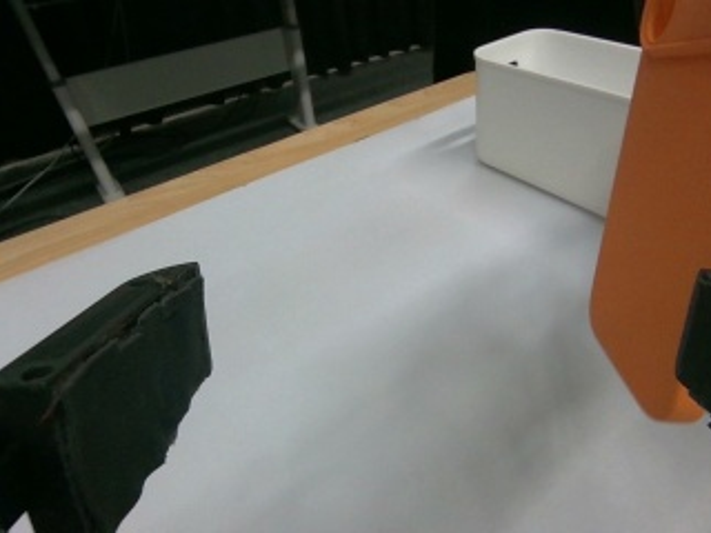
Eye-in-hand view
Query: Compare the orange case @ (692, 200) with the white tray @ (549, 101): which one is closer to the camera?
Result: The orange case.
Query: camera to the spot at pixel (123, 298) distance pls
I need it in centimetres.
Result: 7.8 centimetres.
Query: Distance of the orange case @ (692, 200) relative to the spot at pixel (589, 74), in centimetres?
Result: 32.0 centimetres.
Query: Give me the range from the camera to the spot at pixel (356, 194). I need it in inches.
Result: 16.1 inches.
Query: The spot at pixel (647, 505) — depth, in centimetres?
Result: 19.6 centimetres.
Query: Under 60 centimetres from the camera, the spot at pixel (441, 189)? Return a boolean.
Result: True
